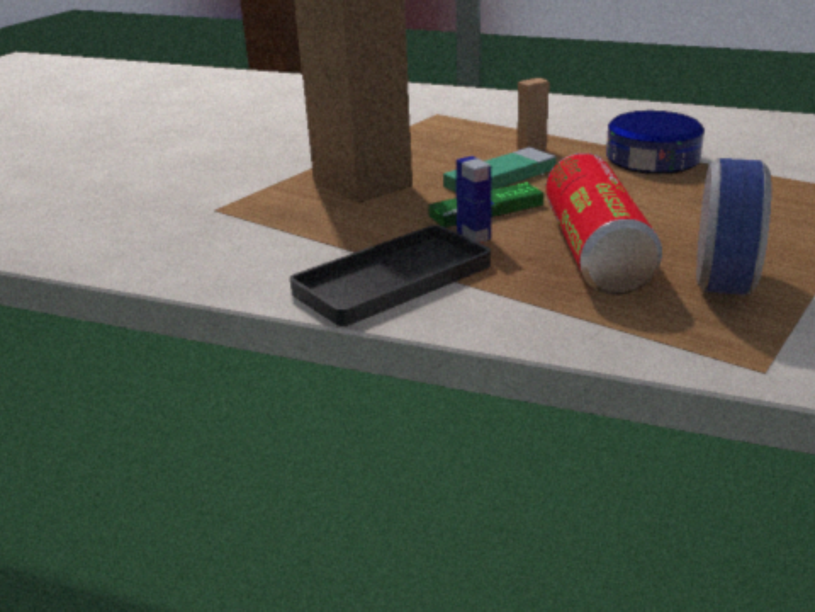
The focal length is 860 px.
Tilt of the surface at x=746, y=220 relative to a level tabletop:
61°
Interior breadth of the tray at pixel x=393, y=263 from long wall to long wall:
5.8 centimetres
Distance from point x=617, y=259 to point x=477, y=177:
12.4 centimetres
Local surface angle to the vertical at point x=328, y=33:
0°
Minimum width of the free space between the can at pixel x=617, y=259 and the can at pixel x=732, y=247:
2.4 centimetres
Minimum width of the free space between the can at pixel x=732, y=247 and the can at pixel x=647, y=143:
16.2 centimetres
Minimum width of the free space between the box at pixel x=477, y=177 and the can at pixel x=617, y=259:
4.5 centimetres
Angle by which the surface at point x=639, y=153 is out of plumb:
0°
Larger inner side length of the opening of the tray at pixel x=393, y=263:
12.2 centimetres
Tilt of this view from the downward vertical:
61°
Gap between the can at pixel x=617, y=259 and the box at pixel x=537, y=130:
14.9 centimetres
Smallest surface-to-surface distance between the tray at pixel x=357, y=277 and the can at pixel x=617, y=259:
5.2 centimetres
